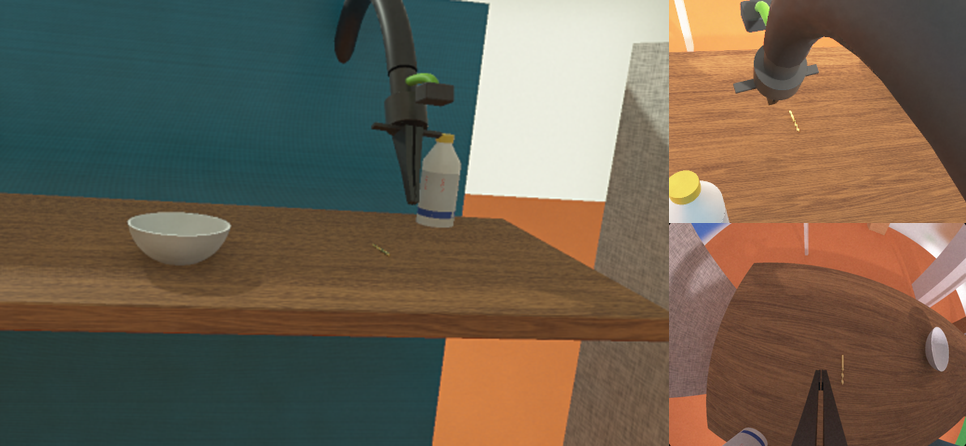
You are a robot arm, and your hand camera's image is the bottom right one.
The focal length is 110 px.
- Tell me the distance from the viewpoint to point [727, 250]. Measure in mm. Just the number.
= 1309
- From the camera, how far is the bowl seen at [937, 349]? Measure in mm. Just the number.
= 212
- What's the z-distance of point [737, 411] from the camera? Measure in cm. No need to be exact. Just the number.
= 16
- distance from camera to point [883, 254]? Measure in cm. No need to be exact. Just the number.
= 136
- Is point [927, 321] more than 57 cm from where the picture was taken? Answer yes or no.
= no
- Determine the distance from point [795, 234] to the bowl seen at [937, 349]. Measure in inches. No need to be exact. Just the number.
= 87
